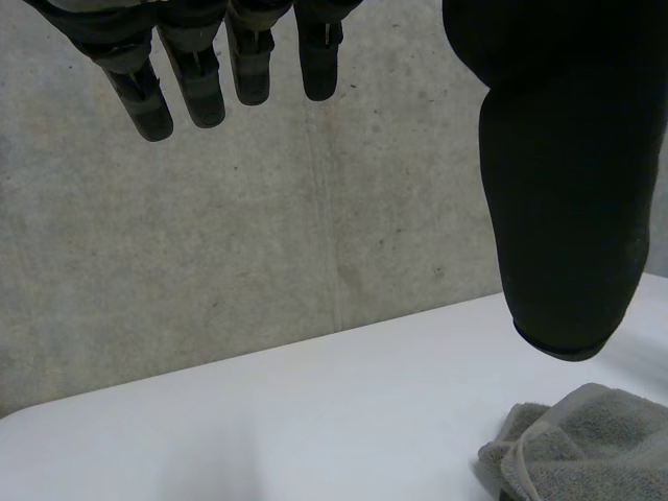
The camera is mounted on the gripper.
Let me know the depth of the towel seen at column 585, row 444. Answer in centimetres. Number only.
36.3
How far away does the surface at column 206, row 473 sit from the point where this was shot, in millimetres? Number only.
451
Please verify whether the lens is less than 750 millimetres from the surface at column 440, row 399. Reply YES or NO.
YES.
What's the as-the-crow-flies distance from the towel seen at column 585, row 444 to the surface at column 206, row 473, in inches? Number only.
15.1
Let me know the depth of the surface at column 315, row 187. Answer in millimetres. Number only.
696
